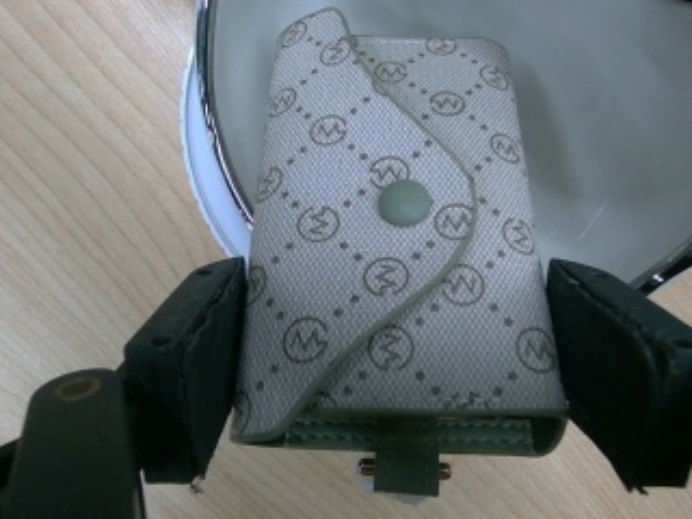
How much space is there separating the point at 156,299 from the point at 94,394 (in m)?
0.129

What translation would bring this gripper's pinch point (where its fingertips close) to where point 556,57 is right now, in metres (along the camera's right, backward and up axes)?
(0.055, -0.033, 0.070)

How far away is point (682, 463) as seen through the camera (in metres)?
0.067

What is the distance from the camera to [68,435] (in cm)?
5.6

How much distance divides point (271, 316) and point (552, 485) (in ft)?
0.584

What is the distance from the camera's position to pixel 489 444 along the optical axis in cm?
8.5

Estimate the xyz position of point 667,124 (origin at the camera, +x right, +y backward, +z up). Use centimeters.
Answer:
(8.2, -11.8, 3.5)

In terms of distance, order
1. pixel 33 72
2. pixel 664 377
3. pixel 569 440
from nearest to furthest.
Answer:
pixel 664 377 → pixel 33 72 → pixel 569 440

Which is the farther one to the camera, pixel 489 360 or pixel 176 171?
pixel 176 171

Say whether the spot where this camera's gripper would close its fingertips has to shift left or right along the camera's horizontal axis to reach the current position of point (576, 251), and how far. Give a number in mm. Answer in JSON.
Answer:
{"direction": "right", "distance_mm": 57}

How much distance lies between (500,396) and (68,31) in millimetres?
201

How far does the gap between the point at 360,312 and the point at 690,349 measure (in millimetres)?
48

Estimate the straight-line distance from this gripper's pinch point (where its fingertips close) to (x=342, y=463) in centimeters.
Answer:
11.2

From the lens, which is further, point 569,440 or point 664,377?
point 569,440

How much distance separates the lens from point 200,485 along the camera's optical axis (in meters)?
0.187

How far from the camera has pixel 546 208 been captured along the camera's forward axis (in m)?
0.151

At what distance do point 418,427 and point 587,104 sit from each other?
4.46 inches

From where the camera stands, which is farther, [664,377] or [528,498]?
[528,498]

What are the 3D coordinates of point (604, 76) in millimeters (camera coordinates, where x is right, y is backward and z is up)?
(76, -135, 53)

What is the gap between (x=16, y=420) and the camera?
181 millimetres

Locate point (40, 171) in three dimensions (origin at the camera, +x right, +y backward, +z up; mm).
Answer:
(-117, -181, 34)

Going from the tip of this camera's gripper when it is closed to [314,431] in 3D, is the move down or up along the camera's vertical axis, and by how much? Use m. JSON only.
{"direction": "down", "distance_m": 0.024}

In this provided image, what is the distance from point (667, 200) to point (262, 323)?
0.102 metres

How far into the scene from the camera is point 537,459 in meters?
0.200

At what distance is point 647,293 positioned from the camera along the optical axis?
0.346 ft

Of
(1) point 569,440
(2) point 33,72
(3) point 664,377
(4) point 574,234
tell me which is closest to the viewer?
(3) point 664,377

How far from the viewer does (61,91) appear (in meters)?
0.181
